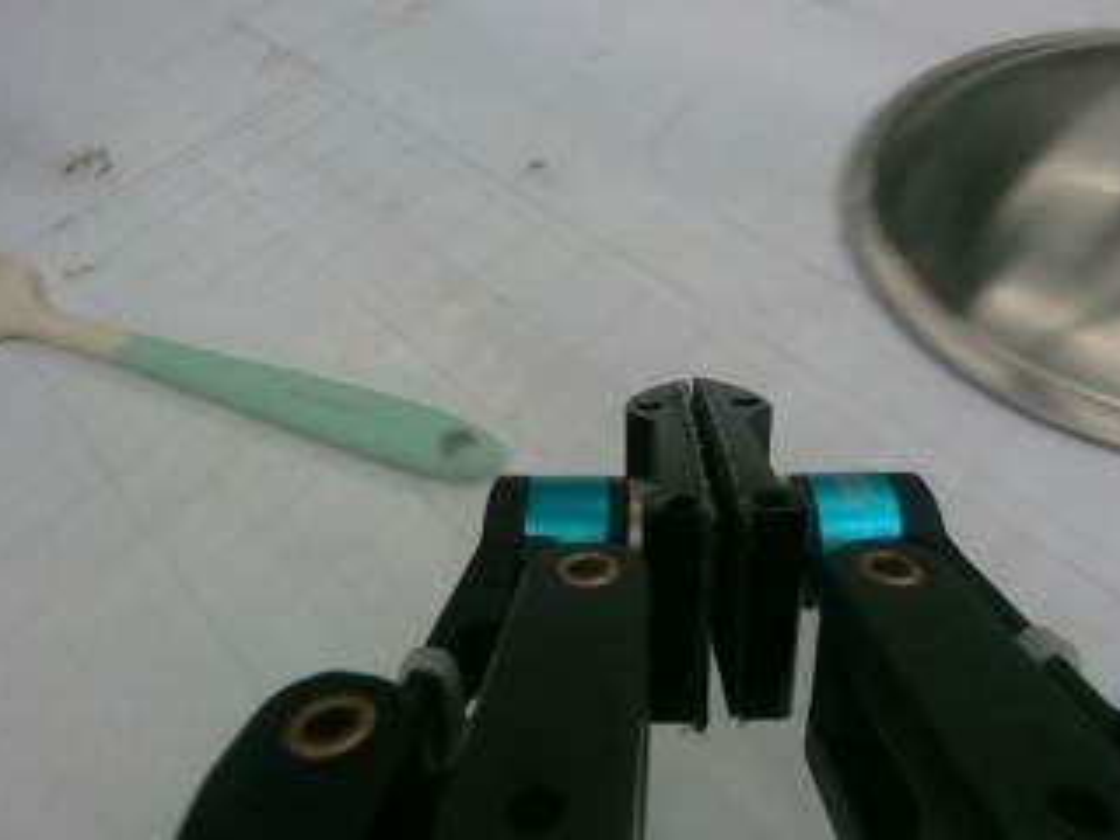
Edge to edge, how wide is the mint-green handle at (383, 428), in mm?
approximately 14mm
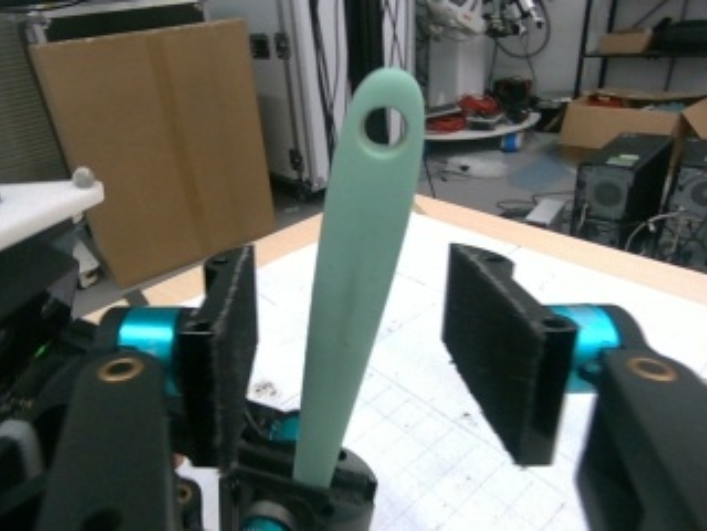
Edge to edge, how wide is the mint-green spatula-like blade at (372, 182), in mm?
approximately 14mm
